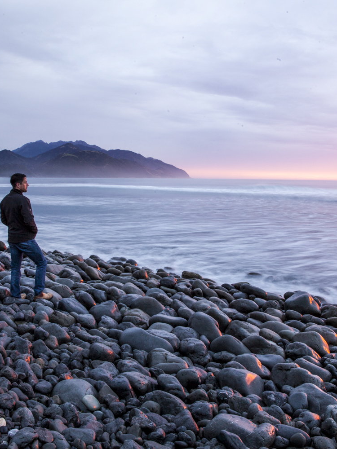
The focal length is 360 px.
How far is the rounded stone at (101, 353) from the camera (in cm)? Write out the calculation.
Endpoints: (88, 353), (117, 356)
True size ≈ 30.7 cm
Size in the image = sqrt((117 - 88)^2 + (356 - 353)^2) = 29 px
Distance from the camera = focal length * true size / size in the image = 360 * 30.7 / 29 = 381.1 cm
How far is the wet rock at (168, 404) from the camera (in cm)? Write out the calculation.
Endpoints: (144, 395), (186, 408)
True size ≈ 38.8 cm
Size in the image = sqrt((186 - 144)^2 + (408 - 395)^2) = 44 px
Distance from the camera = focal length * true size / size in the image = 360 * 38.8 / 44 = 317.5 cm
